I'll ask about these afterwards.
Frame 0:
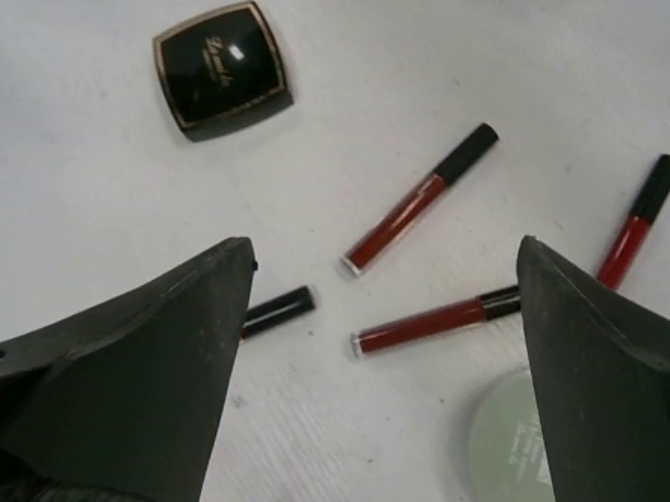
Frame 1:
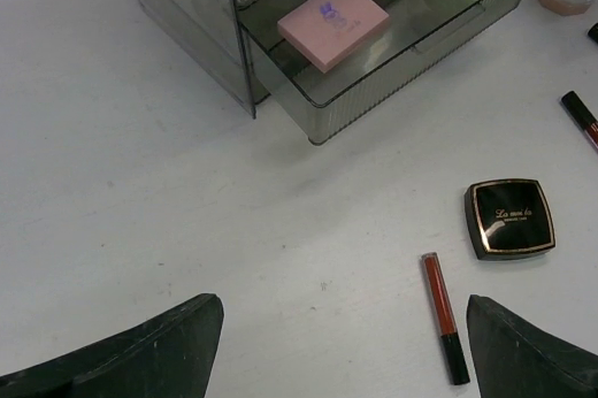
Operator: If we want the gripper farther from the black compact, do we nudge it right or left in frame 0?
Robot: Right.
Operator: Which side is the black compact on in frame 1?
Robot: Right.
